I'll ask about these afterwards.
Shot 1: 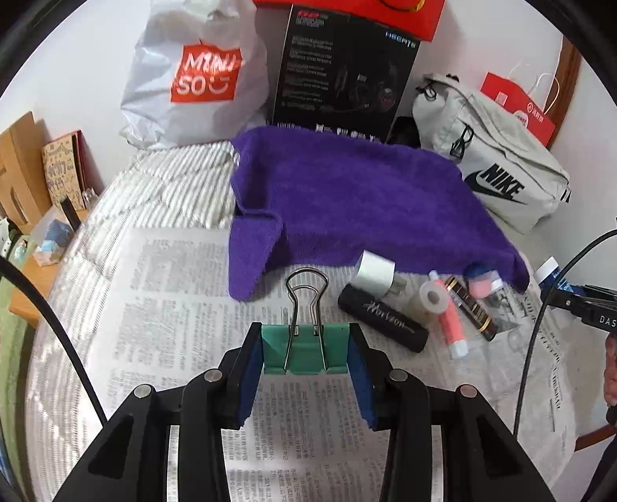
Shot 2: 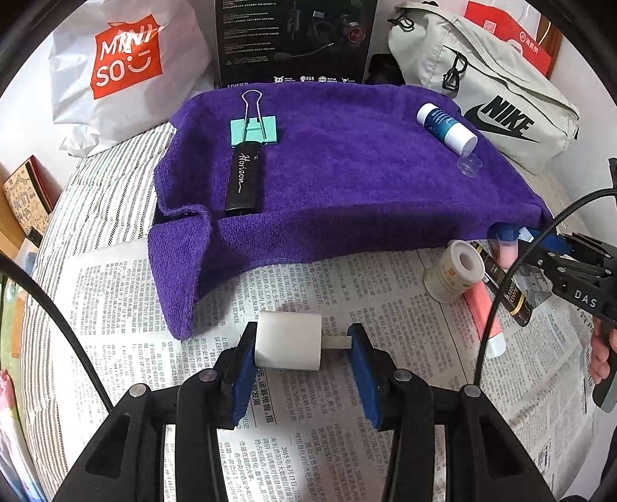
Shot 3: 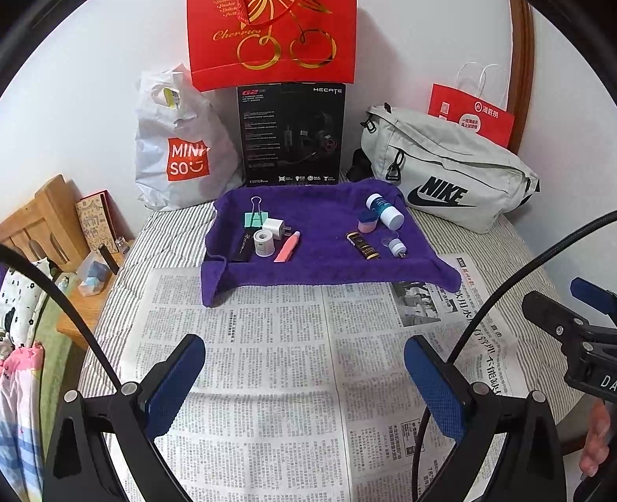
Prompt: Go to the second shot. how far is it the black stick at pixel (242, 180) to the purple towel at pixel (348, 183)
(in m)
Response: 0.079 metres

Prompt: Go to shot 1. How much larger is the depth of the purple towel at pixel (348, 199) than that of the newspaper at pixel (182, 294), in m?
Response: Approximately 0.108 metres.

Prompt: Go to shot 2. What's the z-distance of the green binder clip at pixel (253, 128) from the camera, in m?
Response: Looks like 0.196 metres.

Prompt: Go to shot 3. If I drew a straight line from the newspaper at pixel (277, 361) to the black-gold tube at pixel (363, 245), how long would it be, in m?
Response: Close to 0.215 metres.

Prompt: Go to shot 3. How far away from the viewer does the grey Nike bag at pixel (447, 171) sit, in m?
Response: Its depth is about 0.400 metres.

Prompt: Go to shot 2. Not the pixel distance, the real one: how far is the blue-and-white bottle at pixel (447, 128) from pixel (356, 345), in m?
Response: Around 0.260 metres.

